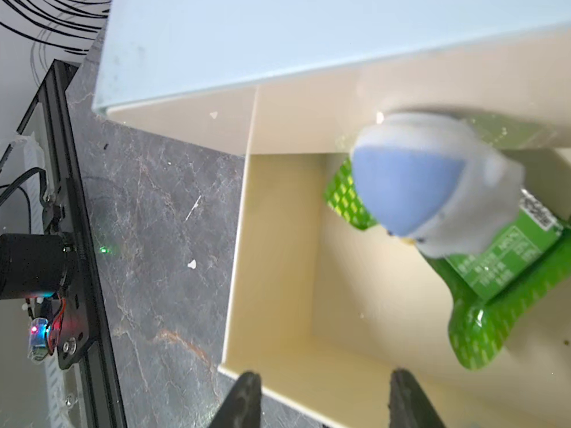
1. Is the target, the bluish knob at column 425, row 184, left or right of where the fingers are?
right
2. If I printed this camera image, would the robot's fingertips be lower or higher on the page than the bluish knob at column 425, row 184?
lower
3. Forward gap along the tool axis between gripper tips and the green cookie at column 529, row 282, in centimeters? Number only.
2.6
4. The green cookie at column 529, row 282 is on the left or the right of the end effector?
right
